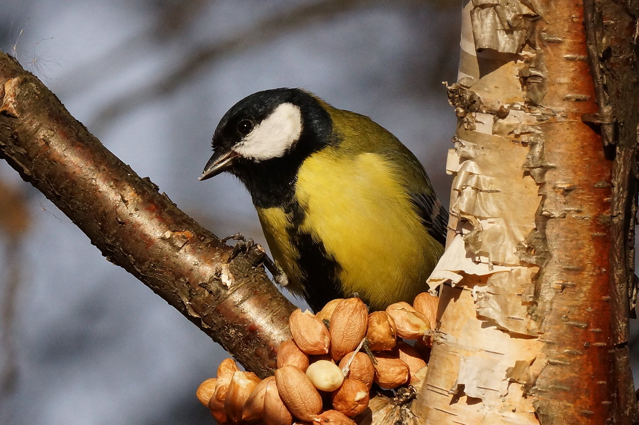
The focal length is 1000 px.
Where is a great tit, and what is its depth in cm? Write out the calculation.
Pixel: (332, 197)
Endpoints: (236, 103), (426, 287)
Apparent size = √((426 − 236)² + (287 − 103)²) = 264 px
True size ≈ 6.8 cm
Depth = focal length × true size ÷ apparent size = 1000 × 6.8 ÷ 264 = 25.8 cm
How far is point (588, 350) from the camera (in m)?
0.166
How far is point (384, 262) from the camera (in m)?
0.251
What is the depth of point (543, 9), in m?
0.164
